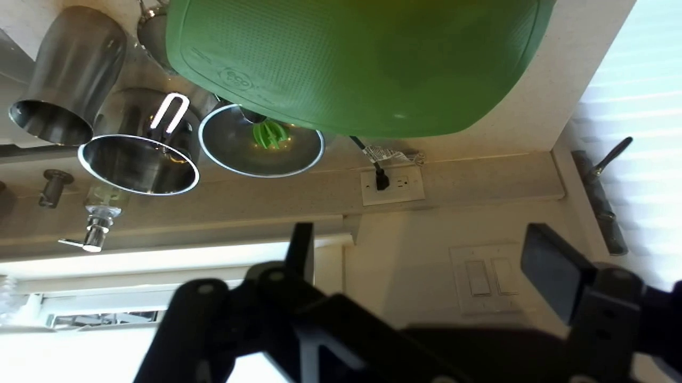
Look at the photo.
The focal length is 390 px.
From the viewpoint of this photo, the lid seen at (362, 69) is 27.8 cm away.
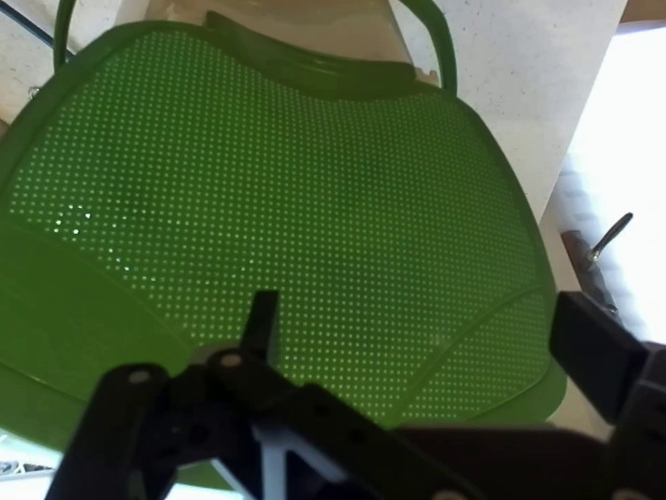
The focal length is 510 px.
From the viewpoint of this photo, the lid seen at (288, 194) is 23.3 cm away.
